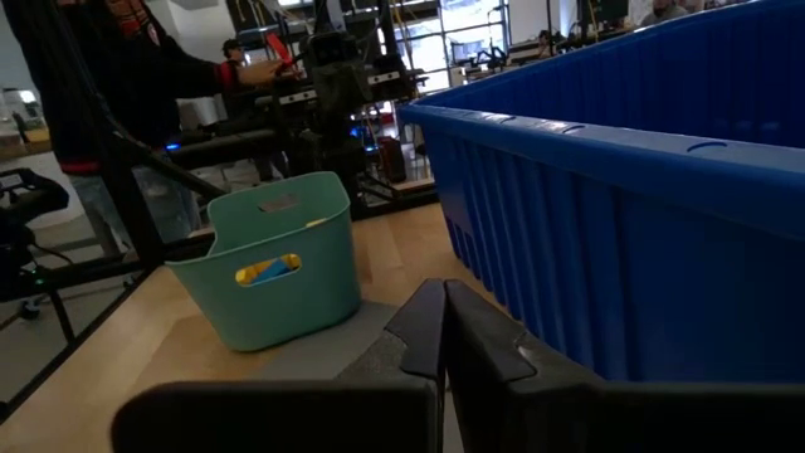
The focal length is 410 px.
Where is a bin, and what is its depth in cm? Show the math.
Location: (267, 312)
Edge pixels: (188, 290), (351, 236)
Apparent size = √((351 - 188)² + (290 - 236)²) = 172 px
Real size ≈ 16.0 cm
Distance from the camera = focal length · real size / apparent size = 410 · 16.0 / 172 = 38.1 cm
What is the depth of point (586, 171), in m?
0.164
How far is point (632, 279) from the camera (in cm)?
17.8
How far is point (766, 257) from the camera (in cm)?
11.5
